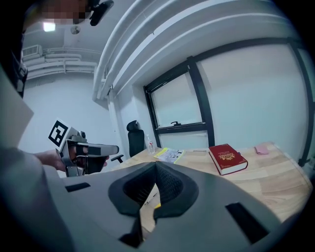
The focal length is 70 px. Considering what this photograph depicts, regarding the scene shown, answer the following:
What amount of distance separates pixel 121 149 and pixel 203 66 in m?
2.05

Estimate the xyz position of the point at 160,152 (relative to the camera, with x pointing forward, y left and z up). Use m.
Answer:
(0.778, -0.052, -0.302)

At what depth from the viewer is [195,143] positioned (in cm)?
100.1

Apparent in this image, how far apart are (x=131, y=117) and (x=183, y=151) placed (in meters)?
1.06

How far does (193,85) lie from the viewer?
0.87m

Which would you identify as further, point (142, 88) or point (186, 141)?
point (142, 88)

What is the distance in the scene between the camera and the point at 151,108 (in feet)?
4.48

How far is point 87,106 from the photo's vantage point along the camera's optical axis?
4.443 ft

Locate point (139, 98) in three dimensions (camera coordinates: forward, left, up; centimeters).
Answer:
(126.7, 28.2, 46.3)

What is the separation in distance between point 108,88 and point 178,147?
5.785ft

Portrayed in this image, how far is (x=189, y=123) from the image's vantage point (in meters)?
1.00

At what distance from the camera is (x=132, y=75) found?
115.6 centimetres

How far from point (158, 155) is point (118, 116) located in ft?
4.33

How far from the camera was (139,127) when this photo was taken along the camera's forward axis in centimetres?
121.9

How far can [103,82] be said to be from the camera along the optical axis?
1243mm

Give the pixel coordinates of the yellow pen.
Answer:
[158, 205]

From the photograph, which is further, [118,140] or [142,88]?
[118,140]

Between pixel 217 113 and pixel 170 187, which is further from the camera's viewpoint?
pixel 217 113
